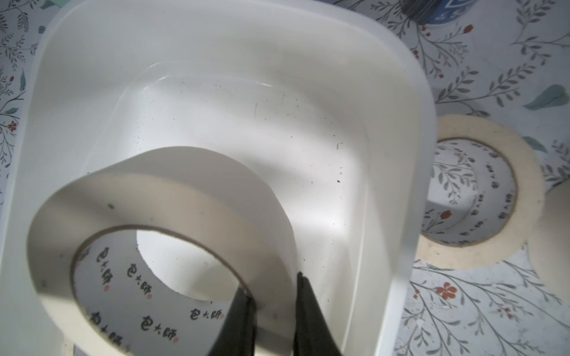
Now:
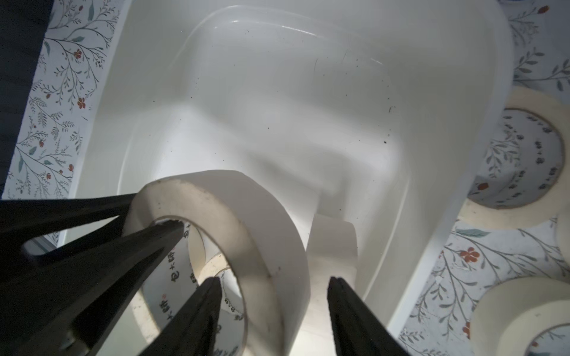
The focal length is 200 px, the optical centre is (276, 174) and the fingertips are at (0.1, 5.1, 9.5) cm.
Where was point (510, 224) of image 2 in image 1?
[478, 262]
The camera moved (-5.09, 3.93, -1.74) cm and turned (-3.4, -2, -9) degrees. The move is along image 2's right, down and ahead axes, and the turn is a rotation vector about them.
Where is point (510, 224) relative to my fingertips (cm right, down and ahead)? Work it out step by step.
Same point in image 1: (478, 262)
Lens distortion: small
Without the rotation = (478, 262) rotated by (3.4, 2, 9) degrees = (471, 282)
Shift in y = 282 - 224 = 58 px
Pixels from centre = 282 - 174 = 108 px
Depth = (focal length * move down - pixels from centre * move ahead) / shift = (200 * 3.93 - 108 * (-1.74)) / 58 = (786 - (-187.92)) / 58 = 973.92 / 58 = 16.8 cm
Right of the camera ~ 19.7 cm
Down from the camera ~ 3.9 cm
From the fingertips = (right, down, depth) - fingertips = (19.7, 3.9, 16.8) - (0.1, 5.1, 9.5) = (19.6, -1.2, 7.3) cm
If I closed now, would that point be between the fingertips? no
